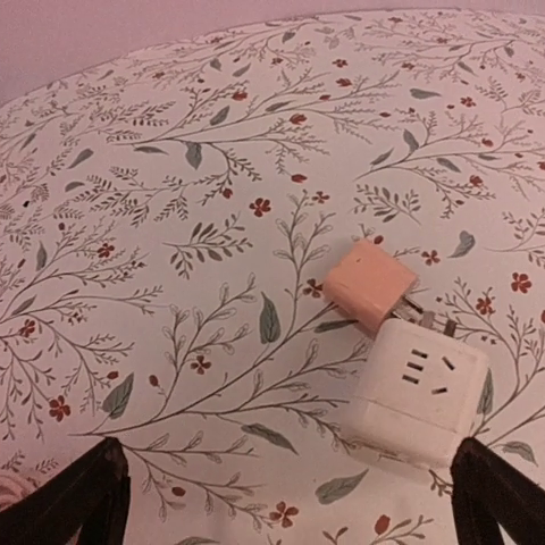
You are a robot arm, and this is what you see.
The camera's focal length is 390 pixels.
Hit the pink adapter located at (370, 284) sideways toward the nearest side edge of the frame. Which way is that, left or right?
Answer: Right.
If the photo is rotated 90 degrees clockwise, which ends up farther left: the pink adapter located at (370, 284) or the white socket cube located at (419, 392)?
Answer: The white socket cube.
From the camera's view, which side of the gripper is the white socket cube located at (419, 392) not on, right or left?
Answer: Left.
